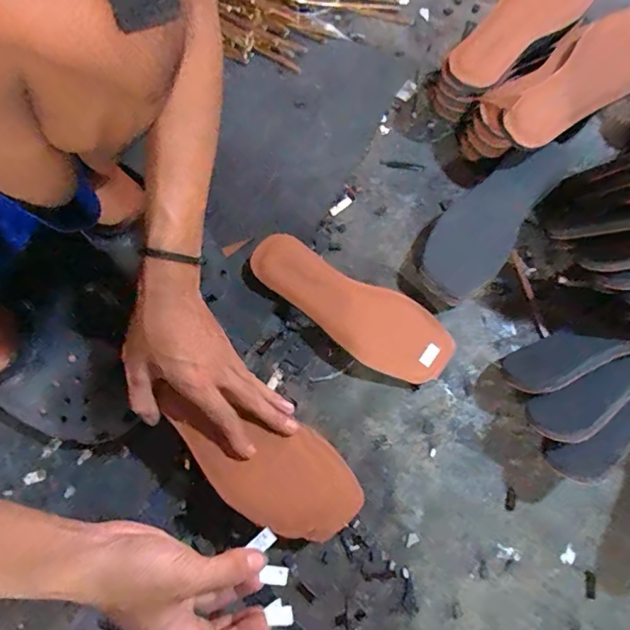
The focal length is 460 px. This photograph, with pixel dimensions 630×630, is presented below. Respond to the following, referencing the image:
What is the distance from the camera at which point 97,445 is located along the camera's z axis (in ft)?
1.555

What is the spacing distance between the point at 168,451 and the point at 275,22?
1.893 feet

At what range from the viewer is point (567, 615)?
0.442 metres

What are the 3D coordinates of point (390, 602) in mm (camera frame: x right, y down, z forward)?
(74, 281, 451)

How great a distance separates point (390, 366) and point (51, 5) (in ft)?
1.352

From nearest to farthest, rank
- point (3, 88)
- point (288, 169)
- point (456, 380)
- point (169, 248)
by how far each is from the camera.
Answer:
point (3, 88) → point (169, 248) → point (456, 380) → point (288, 169)

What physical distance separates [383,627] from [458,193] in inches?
19.17

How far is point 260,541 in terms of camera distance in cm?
35.4

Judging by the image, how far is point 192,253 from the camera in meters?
0.386

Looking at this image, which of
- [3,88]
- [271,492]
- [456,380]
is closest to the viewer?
[3,88]

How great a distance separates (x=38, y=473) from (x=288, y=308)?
31.6 centimetres

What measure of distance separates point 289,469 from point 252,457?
0.123 feet

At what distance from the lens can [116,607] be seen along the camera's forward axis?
290 millimetres

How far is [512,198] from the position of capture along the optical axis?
55.2 centimetres

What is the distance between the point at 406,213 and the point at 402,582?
411 millimetres

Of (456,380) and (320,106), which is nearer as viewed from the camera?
(456,380)

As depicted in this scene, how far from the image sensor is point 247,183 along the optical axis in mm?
560

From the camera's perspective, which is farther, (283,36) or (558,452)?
(283,36)

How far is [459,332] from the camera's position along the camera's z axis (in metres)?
0.529

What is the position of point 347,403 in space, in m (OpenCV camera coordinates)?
(0.036, 0.098, 0.513)

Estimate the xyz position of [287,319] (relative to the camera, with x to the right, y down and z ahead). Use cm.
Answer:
(-3.2, 0.5, 53.3)

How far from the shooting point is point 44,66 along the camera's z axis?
8.04 inches

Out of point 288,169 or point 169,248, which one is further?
point 288,169
